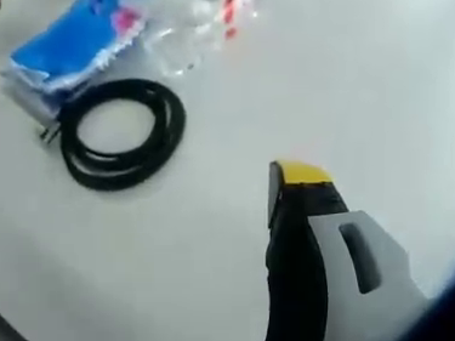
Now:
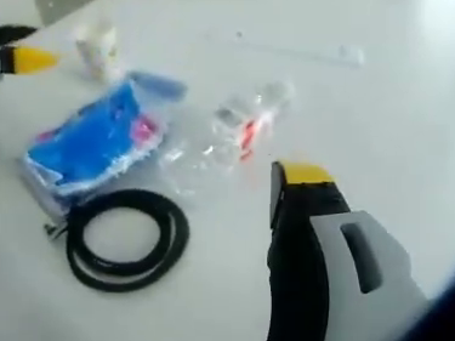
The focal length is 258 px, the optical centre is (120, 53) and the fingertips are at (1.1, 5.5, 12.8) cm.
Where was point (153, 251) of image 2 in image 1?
[150, 137]
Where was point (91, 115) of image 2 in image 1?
[72, 11]
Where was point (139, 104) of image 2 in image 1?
out of view
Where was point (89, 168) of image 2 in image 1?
[74, 62]
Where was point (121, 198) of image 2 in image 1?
[111, 90]
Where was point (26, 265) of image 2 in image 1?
[22, 178]
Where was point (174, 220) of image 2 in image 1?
[168, 104]
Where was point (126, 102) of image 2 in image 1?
out of view
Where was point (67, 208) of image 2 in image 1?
[57, 107]
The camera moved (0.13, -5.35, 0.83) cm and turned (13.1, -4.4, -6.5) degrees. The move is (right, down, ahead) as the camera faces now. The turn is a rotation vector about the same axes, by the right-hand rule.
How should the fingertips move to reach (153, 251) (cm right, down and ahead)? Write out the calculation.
Same point in image 1: (150, 137)
Lens distortion: too large to triangulate
Estimated depth: about 16.7 cm
Right of the camera: about 2.7 cm
Down from the camera: about 16.6 cm
From the fingertips = (right, down, depth) - fingertips = (2.7, 16.6, 16.7) - (1.1, 5.5, 12.8) = (1.6, 11.1, 3.9) cm
Between the fingers? no
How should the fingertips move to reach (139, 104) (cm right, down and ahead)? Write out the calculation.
Same point in image 1: out of view, so can't triangulate
Estimated depth: about 32.3 cm
Right of the camera = (x - centre x) * depth / focal length = (139 - 120) * 32.3 / 258 = 2.4 cm
Down from the camera = (y - centre y) * depth / focal length = (104 - 53) * 32.3 / 258 = 6.4 cm
From the fingertips = (right, down, depth) - fingertips = (2.4, 6.4, 32.3) - (1.1, 5.5, 12.8) = (1.3, 0.9, 19.5) cm
Between the fingers? no
